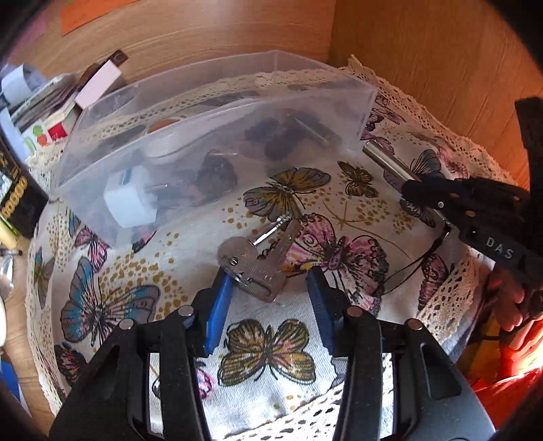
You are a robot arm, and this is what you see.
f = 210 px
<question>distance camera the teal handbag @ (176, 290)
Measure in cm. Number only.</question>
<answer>can't see any teal handbag</answer>
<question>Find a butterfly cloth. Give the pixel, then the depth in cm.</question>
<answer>(271, 343), 10.1 cm</answer>
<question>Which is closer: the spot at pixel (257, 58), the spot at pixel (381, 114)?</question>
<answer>spot at pixel (257, 58)</answer>
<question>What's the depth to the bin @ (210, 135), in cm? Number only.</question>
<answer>10.6</answer>
